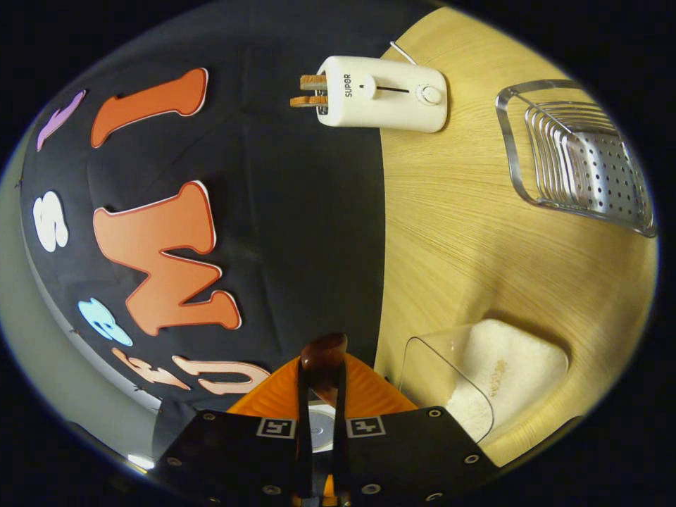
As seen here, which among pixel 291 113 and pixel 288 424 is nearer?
pixel 288 424

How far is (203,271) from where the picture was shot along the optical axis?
1.305 ft

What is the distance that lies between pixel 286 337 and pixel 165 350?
0.38m

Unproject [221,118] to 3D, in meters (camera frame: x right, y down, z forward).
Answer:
(-0.213, -0.295, 0.313)

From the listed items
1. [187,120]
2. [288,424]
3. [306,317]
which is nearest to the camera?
[288,424]

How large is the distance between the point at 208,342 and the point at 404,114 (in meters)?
0.66

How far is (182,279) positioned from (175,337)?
0.718ft

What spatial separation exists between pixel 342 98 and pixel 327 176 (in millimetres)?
231

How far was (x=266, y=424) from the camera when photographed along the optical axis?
2.24 inches

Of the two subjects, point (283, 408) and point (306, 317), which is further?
point (306, 317)

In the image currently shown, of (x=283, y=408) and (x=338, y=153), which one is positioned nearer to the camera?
(x=283, y=408)

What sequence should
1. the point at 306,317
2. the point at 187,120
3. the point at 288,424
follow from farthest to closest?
the point at 306,317, the point at 187,120, the point at 288,424

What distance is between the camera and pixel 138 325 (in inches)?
15.65

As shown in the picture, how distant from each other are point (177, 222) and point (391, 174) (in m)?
0.45

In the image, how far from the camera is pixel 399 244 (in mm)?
464

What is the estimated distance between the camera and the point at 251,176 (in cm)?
37.7

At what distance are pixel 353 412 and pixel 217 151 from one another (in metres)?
0.46

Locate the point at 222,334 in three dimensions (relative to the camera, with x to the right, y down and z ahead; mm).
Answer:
(-282, 228, 469)

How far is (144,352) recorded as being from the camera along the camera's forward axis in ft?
1.45

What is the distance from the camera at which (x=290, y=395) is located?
0.283 feet

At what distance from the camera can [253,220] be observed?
16.03 inches

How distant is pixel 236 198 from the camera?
383mm

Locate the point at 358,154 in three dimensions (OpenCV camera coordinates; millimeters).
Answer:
(45, -233, 427)
